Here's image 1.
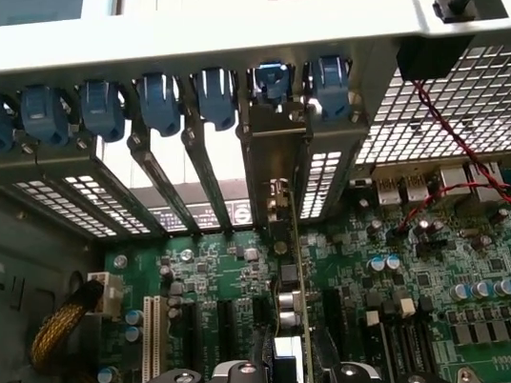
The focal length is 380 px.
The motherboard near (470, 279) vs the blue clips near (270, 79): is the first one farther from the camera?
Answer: Yes
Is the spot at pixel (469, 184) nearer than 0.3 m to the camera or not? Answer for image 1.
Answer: Yes
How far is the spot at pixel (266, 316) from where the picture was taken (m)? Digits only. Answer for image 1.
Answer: 0.214
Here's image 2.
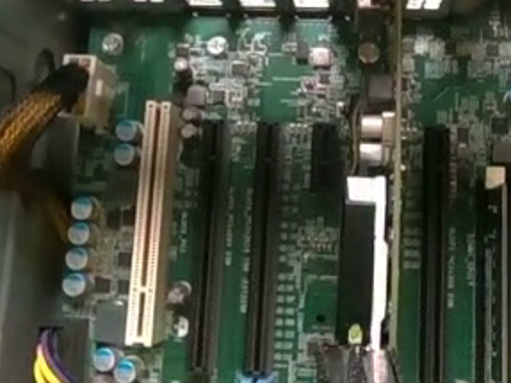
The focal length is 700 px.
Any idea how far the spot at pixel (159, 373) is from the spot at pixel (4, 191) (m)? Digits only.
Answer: 0.084
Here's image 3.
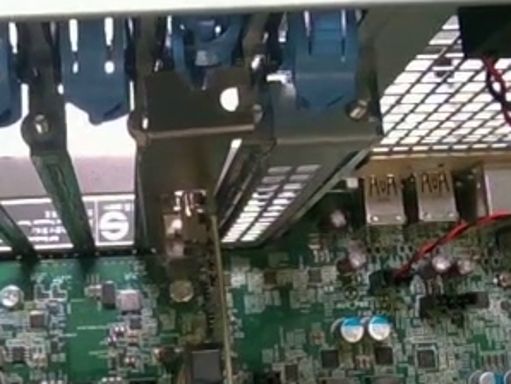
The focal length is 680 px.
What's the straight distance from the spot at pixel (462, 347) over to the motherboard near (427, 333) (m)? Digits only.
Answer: 0.013
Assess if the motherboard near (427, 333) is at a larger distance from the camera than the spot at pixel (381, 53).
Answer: Yes
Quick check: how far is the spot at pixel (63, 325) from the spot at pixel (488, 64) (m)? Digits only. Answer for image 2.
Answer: 0.183
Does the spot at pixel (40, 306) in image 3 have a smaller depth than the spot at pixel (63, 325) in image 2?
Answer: Yes
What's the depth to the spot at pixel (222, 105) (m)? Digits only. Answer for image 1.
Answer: 0.130
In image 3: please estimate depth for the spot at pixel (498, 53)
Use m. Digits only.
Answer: 0.124
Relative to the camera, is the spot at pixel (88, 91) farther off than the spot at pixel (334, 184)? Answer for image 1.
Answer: No
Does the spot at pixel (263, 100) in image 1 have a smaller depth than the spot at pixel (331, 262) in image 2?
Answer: Yes
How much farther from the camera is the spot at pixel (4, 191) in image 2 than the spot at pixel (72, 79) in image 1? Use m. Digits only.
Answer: 0.112
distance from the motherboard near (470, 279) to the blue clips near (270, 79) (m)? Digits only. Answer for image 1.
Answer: 0.176
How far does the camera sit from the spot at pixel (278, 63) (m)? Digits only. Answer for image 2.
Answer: 0.265
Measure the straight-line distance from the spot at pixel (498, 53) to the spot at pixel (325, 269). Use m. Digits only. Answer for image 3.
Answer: 0.128
